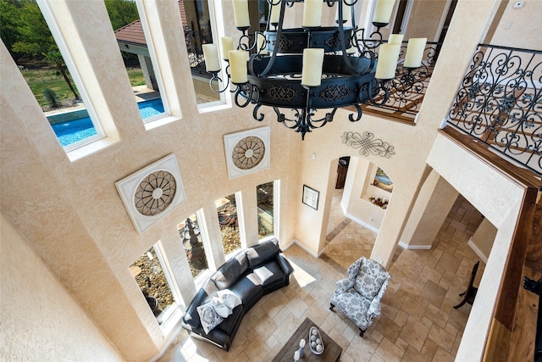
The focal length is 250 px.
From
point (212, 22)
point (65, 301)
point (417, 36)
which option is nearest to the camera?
point (65, 301)

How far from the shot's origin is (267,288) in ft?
16.6

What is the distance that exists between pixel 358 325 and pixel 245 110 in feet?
13.7

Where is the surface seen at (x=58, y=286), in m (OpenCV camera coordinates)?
(-2.07, 1.02, 2.39)

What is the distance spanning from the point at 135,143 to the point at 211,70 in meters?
1.72

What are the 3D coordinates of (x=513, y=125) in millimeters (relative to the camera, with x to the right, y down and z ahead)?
(2983, -677, 3020)

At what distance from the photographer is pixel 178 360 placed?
422 cm

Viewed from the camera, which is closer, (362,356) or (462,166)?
(462,166)

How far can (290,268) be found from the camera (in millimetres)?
5219

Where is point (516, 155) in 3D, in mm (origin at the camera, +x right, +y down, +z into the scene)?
(2586, -268, 2590)

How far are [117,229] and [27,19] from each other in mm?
2220

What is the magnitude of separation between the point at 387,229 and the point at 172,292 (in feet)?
13.5

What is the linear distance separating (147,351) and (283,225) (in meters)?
3.40

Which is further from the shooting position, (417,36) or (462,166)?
(417,36)

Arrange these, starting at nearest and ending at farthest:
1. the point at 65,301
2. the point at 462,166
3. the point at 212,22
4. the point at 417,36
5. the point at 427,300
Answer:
the point at 65,301
the point at 462,166
the point at 212,22
the point at 427,300
the point at 417,36

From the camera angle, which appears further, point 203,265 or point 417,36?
point 417,36

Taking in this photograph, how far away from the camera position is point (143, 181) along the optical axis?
313cm

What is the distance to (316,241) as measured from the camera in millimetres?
5832

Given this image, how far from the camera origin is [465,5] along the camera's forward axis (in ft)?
8.74

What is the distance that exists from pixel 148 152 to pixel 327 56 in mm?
2489

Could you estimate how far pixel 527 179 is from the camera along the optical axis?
2.12m

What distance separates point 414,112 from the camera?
3656 mm

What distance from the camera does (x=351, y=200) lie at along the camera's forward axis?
22.7ft
